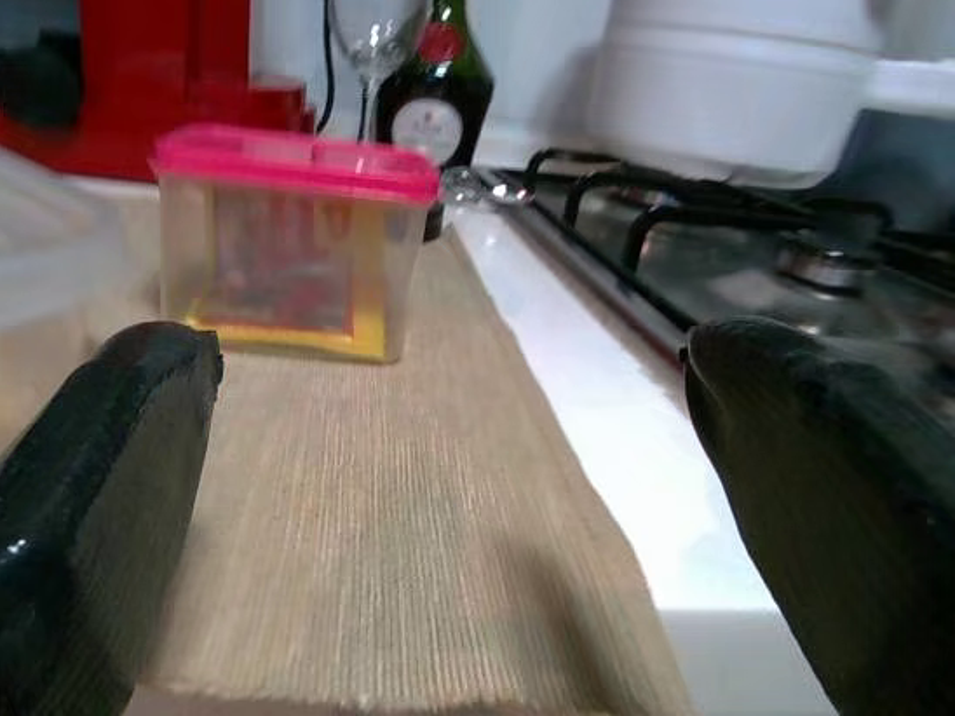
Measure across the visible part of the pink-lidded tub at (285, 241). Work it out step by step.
True span ≈ 8.8 cm
Endpoints: (160, 227), (414, 257)
Span in pixels = √((414 - 160)² + (257 - 227)²) = 256 px
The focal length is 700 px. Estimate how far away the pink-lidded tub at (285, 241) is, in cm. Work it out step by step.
Distance = focal length · true span / span in pixels = 700 · 8.8 / 256 = 24.1 cm
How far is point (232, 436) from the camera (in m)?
0.18
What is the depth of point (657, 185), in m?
0.51
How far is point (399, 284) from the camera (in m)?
0.25
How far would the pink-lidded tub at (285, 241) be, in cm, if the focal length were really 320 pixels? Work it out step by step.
Distance = focal length · true span / span in pixels = 320 · 8.8 / 256 = 11.0 cm
